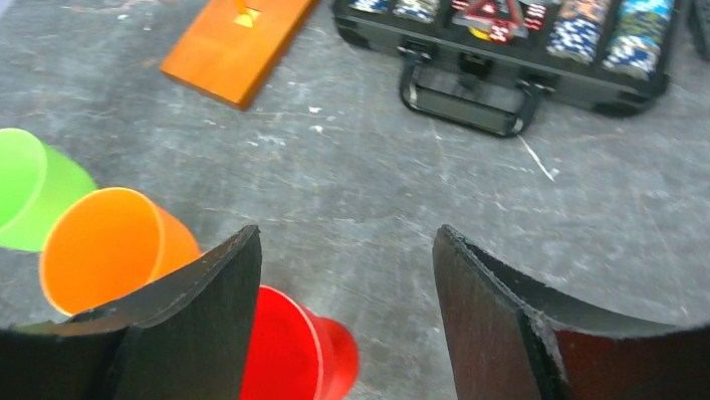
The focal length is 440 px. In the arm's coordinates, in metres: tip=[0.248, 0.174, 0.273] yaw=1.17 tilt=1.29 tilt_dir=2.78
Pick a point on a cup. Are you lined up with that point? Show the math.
Cup: at (11, 183)
Spot straight below the gripper: (390, 316)
Offset right in the picture ≈ -0.289 m
Offset up in the picture ≈ 0.092 m
Picture right, in the arm's axes = (cos(yaw), sin(yaw)) = (cos(1.17), sin(1.17)) = (0.390, 0.921)
Picture up, in the arm's axes = (-sin(yaw), cos(yaw)) = (-0.921, 0.390)
Move = offset right * picture right + offset up * picture up = -0.289 * (0.390, 0.921) + 0.092 * (-0.921, 0.390) = (-0.197, -0.230) m
Target = tip + move = (0.248, 0.174) + (-0.197, -0.230) = (0.051, -0.056) m
Distance to move = sqrt((-0.197)^2 + (-0.230)^2) = 0.303 m
Lined up (within 0.02 m)? 0.303 >= 0.02, so no
